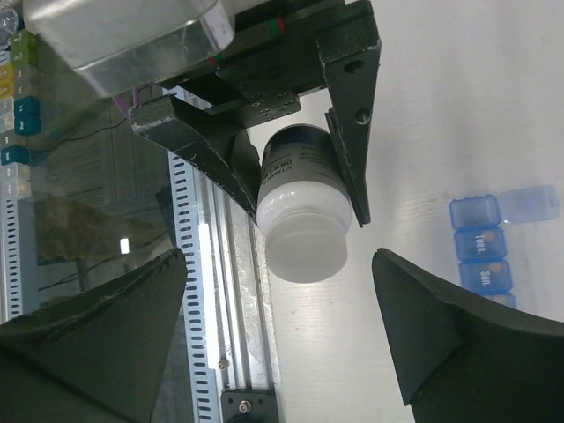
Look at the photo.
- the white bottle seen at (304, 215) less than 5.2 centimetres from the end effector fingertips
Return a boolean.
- True
